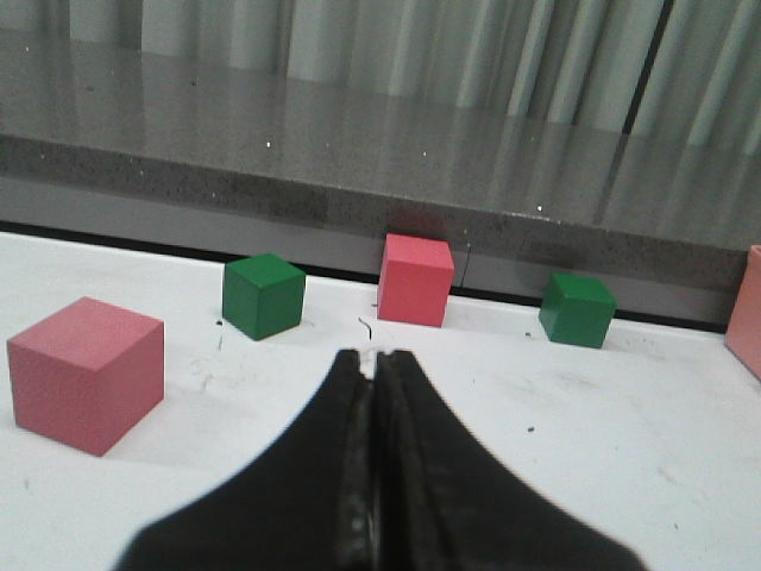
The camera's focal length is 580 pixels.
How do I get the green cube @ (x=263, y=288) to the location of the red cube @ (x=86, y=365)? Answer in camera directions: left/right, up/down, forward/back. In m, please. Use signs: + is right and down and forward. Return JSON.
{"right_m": -0.066, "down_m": 0.034, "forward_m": -0.133}
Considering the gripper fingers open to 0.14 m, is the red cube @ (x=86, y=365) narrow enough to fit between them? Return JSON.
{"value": true}
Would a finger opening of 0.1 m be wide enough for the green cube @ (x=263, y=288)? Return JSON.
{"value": true}
